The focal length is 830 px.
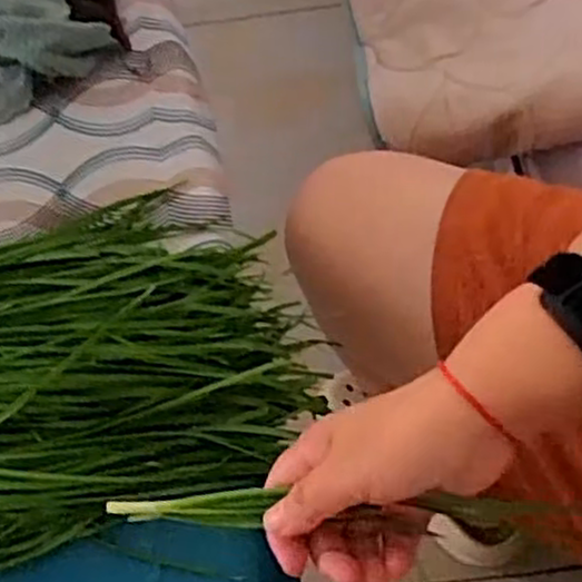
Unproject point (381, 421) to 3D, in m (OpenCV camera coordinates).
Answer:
(0.041, 0.060, 0.380)

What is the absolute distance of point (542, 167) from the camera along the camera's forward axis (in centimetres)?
68.3

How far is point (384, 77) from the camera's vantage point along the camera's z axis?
71.6 cm

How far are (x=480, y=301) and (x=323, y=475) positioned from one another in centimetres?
16.2

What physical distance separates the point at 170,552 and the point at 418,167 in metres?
0.30

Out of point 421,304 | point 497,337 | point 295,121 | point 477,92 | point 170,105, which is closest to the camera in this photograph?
point 497,337

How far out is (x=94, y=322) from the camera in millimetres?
477

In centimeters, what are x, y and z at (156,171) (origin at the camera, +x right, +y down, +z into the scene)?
(-9.1, -8.0, 55.8)

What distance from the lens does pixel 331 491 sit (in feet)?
1.26

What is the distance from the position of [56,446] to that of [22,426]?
0.076ft

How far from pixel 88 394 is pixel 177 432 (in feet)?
0.18

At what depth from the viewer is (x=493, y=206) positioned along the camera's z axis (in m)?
0.51

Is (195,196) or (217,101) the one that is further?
(217,101)

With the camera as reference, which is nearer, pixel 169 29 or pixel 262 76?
pixel 169 29

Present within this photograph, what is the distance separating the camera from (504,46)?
66.2 centimetres

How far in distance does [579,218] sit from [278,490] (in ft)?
0.79

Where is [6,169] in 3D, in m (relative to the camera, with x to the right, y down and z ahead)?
(-0.195, -0.083, 0.558)

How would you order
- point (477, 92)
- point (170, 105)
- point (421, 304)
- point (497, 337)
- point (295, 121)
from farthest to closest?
point (295, 121) > point (477, 92) > point (170, 105) > point (421, 304) > point (497, 337)

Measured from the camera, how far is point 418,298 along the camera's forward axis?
52.5 cm

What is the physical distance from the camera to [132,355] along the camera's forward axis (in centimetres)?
47.0

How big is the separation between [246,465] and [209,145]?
23.1 centimetres

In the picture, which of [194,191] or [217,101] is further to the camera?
[217,101]

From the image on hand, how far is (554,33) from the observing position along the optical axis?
64.0 cm
